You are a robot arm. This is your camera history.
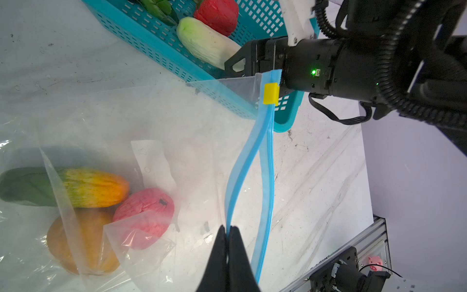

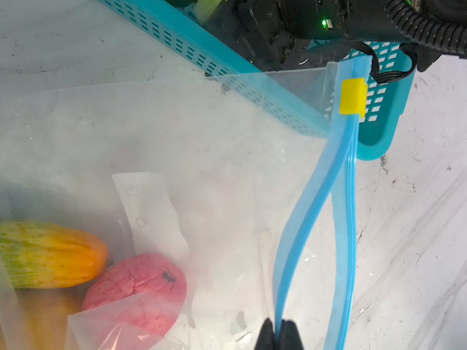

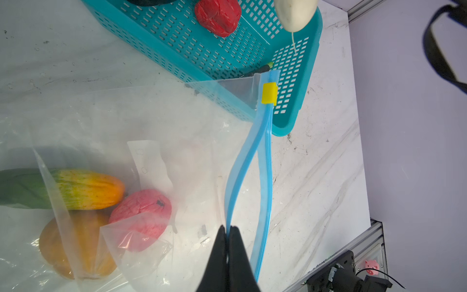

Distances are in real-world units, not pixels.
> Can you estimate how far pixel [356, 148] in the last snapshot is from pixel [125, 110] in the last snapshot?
~66.1 cm
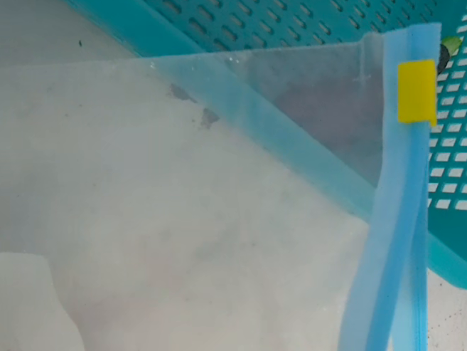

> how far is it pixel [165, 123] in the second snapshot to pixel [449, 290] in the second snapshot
~49.1 cm
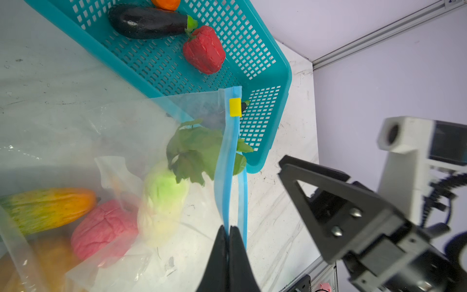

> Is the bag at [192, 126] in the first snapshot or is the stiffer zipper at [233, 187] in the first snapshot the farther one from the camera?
the bag
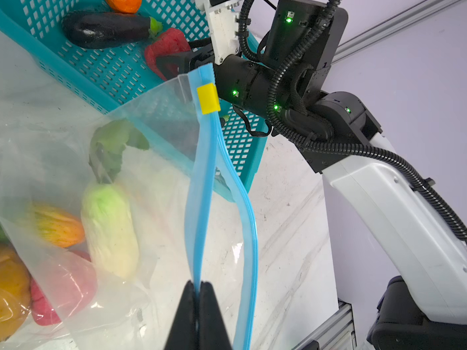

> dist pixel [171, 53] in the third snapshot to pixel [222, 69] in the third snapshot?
~15.9 cm
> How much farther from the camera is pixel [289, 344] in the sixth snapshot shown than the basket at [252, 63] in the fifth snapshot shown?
15.0 cm
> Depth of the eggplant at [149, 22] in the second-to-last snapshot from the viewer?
~26.2 cm
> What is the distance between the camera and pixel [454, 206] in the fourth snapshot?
~25.2 cm
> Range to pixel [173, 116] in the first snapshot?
~28.4 cm
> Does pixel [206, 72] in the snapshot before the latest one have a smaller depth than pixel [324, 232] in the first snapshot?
yes
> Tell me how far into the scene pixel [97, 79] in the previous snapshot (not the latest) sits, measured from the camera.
~24.7 cm
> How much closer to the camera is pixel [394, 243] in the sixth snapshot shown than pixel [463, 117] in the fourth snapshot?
3.8 cm
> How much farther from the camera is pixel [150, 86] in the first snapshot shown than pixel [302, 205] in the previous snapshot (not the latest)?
12.0 cm
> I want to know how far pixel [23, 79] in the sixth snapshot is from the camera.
~23.6 cm
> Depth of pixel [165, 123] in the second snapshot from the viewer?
~28.8 cm
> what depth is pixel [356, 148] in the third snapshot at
~55.2 cm
